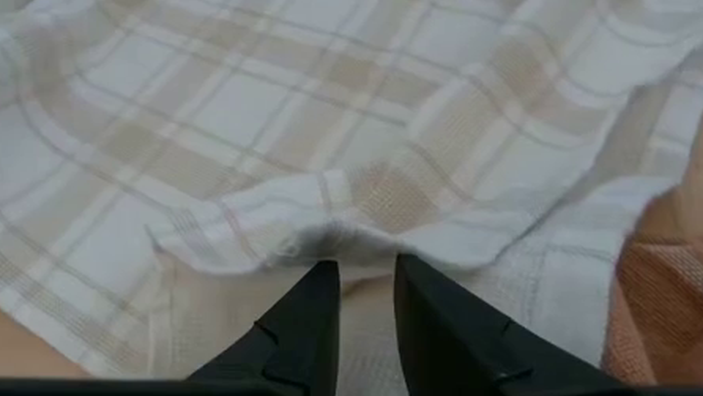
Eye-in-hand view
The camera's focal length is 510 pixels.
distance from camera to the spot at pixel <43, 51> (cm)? 22.2 cm
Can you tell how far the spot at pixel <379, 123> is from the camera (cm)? 21.7 cm
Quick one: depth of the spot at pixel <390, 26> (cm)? 25.2 cm
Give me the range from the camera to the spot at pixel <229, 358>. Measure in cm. 6.3 cm
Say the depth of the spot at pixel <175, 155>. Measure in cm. 21.8 cm
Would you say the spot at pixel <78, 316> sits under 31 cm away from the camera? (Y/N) Y
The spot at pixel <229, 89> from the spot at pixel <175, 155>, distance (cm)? 4.3 cm
